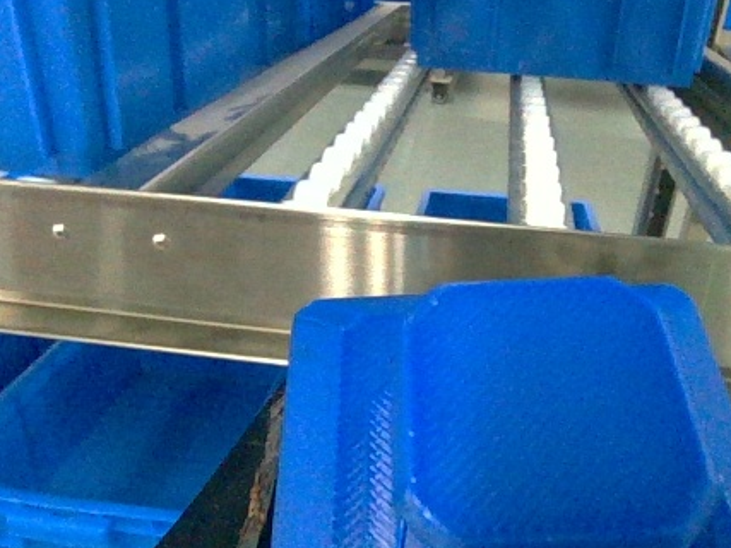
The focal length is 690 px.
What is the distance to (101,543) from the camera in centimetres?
68.3

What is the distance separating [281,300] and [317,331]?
0.310 metres

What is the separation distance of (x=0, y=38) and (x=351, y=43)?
1.573ft

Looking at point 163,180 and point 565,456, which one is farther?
point 163,180

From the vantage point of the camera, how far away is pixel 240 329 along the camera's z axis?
1.303ft

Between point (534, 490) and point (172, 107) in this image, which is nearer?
point (534, 490)

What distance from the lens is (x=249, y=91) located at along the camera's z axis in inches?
22.47

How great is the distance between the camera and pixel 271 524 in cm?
6.8

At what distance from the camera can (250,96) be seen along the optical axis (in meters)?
0.560

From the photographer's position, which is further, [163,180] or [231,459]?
[163,180]

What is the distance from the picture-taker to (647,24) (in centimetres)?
71.0

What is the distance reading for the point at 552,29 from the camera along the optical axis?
73.7 centimetres

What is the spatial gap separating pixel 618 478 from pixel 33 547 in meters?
0.791

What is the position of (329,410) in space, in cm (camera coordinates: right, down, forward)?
(-0.3, 1.3, 7.0)

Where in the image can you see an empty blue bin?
(86, 473)

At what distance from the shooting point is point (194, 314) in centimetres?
39.9

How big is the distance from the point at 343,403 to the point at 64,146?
416mm

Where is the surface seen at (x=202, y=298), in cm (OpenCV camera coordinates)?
(-8.9, 1.3, 39.2)
